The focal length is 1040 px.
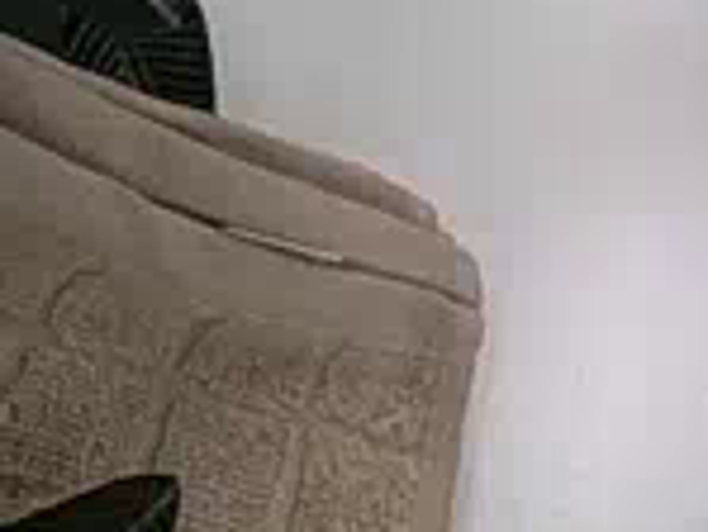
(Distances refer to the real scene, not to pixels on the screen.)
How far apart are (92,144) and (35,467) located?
7.3 cm

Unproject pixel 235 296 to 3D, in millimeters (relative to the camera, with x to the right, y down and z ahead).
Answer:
(-27, 7, 256)

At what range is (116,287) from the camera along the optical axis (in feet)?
0.81

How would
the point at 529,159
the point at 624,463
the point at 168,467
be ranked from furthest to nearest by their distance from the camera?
the point at 529,159 > the point at 624,463 > the point at 168,467

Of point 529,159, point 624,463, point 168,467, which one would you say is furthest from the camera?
point 529,159

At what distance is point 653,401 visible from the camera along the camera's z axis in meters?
0.33

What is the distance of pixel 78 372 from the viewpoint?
0.791 feet

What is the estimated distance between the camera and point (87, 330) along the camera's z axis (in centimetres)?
24.3

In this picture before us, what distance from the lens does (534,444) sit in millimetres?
305

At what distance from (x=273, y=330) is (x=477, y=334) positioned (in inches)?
2.32

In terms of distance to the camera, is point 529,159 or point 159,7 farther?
point 529,159

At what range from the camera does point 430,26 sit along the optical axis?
0.37 meters

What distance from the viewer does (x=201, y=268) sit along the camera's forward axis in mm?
254

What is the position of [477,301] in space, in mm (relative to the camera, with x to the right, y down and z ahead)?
(35, 10, 288)

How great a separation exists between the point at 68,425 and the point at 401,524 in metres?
0.08

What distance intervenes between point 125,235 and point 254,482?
63 millimetres

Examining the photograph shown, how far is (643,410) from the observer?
0.33m

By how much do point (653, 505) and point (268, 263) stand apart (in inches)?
5.70

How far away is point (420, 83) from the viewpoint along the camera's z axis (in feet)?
1.16

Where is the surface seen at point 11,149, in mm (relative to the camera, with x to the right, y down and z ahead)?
(-71, -25, 238)

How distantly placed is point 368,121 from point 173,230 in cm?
10.3

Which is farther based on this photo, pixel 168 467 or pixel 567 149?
pixel 567 149
